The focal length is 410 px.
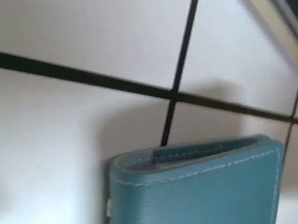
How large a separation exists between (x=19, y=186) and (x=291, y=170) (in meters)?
0.17

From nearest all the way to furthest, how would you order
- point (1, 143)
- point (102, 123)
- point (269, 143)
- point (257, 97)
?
1. point (1, 143)
2. point (102, 123)
3. point (269, 143)
4. point (257, 97)

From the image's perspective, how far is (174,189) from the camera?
0.12 meters

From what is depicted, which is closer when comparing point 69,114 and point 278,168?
point 69,114

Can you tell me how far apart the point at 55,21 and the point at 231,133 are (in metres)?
0.10

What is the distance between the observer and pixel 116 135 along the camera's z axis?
13.2 cm

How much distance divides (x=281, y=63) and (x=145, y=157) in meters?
0.10

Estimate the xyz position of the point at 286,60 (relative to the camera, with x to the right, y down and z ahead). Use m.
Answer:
(0.068, -0.026, 0.203)

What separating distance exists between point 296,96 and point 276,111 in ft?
0.07

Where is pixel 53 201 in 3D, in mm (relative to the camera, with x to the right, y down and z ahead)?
(-28, 26, 119)

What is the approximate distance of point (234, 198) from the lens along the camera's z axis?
0.14m

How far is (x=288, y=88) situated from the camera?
0.21 m

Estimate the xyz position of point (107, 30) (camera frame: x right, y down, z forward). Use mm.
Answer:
(-12, -24, 122)

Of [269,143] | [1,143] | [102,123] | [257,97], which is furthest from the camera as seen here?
[257,97]

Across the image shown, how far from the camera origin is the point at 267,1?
16.7 cm

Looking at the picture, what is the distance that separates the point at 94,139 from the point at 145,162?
2.0cm

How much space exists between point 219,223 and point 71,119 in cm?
6.3

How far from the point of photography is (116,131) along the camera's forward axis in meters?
0.13

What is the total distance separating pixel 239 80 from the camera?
0.18 meters

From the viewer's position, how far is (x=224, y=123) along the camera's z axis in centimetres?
17.4

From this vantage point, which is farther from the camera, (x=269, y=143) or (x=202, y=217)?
(x=269, y=143)

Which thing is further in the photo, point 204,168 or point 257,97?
point 257,97

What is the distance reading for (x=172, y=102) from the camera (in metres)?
0.15
